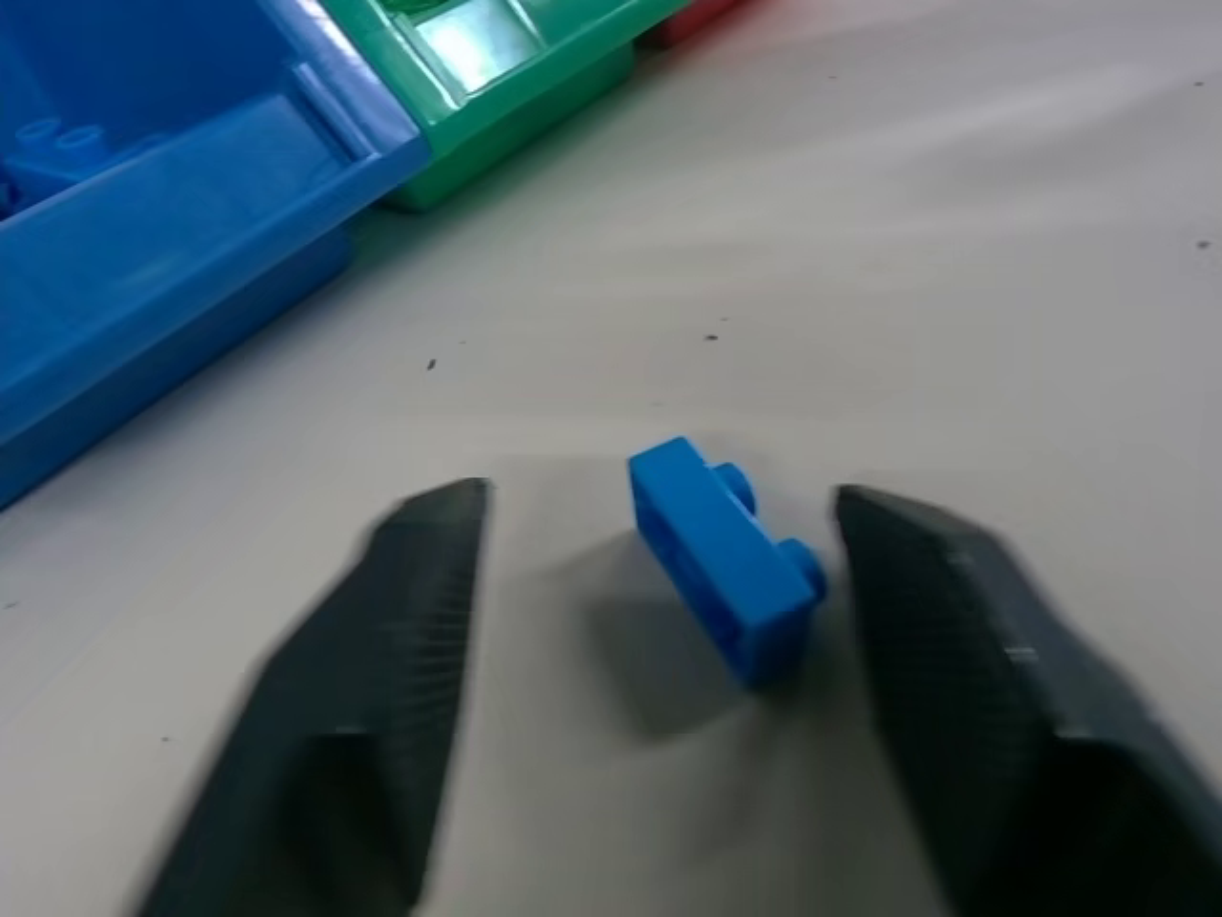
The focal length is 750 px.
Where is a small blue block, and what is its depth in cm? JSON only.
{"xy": [726, 562], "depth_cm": 9.4}
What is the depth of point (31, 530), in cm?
14.1
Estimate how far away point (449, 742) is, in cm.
8.9
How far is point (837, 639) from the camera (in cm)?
9.8
